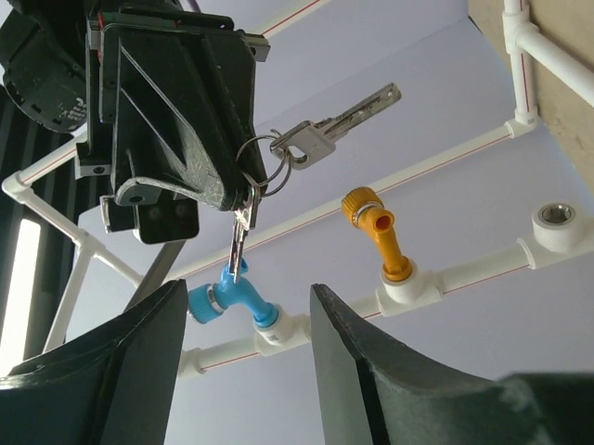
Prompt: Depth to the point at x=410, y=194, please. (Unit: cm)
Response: Somewhere near 80.8cm.

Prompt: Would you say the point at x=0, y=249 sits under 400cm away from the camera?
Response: yes

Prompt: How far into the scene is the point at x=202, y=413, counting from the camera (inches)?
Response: About 32.0in.

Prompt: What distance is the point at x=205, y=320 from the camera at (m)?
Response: It's about 0.399m away.

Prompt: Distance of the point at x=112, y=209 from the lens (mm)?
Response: Close to 242mm.

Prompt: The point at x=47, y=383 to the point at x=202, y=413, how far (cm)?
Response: About 85.9cm.

